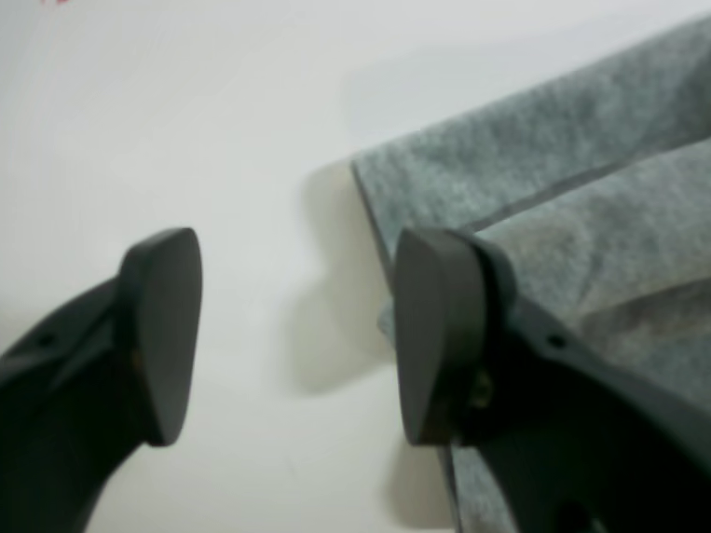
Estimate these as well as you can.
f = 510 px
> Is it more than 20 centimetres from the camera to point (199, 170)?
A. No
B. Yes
B
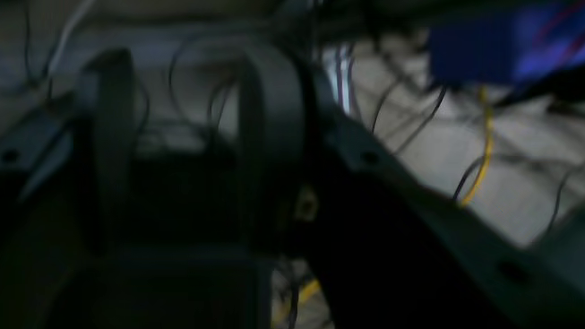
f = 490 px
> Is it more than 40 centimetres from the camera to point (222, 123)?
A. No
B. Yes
B
